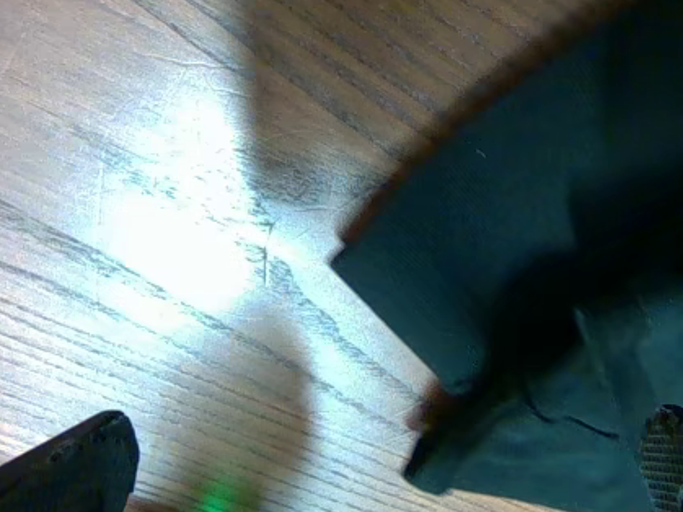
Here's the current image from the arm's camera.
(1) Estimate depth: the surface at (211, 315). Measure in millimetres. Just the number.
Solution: 182
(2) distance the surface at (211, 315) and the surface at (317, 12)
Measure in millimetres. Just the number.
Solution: 101
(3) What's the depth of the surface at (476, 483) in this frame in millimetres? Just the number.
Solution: 206
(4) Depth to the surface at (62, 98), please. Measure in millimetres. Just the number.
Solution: 154
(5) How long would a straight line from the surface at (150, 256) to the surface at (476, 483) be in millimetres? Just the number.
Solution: 149
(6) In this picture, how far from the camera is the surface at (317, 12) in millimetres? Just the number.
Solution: 145
